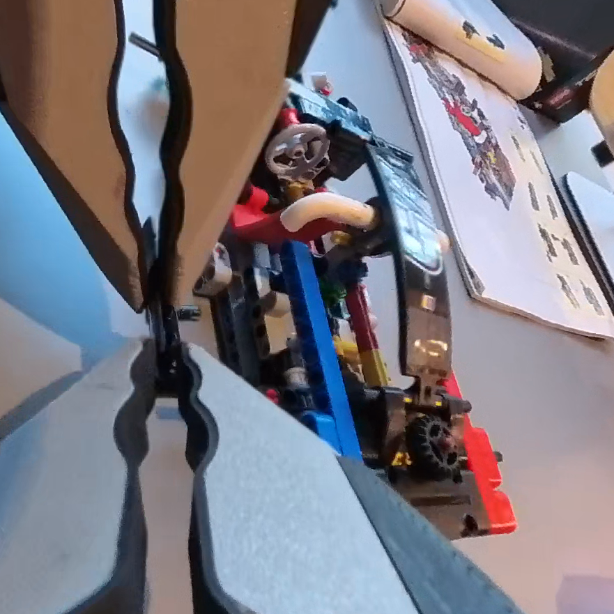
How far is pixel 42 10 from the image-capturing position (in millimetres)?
105

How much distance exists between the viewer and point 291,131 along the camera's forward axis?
0.731 feet

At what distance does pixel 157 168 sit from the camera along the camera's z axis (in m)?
0.245

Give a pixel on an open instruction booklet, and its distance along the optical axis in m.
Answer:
[498, 182], 0.509 m

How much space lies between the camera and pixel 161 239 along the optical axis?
0.144 meters

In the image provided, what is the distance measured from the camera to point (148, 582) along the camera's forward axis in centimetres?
15.1

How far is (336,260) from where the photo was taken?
22.9 centimetres

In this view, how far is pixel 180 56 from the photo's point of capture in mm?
118

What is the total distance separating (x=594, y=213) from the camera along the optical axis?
0.645 m
